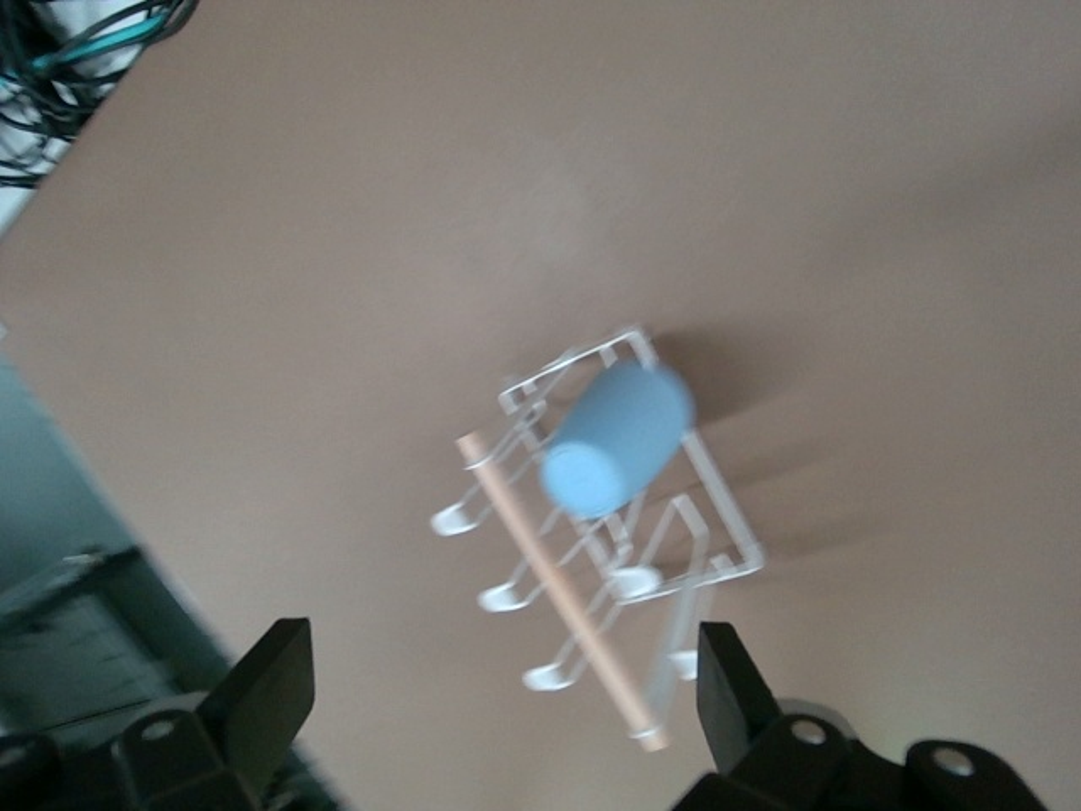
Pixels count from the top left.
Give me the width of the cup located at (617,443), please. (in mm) That'd be about 67 mm.
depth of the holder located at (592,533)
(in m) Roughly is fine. The holder located at (592,533) sits about 0.60 m away.
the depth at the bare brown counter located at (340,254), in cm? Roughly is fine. Somewhere near 58 cm.
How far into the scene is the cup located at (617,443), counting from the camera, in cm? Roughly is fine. About 38 cm from the camera.
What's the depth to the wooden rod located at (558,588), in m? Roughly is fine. Around 0.41 m.
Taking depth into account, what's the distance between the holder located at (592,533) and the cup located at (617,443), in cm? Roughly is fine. roughly 24 cm
